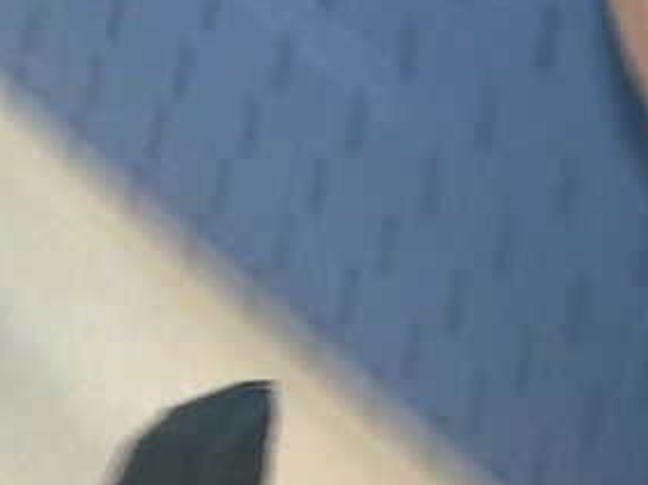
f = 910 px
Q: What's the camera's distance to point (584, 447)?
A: Roughly 9.7 inches
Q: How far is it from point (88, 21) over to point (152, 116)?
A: Roughly 1.2 inches
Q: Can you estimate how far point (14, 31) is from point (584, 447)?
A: Roughly 8.1 inches
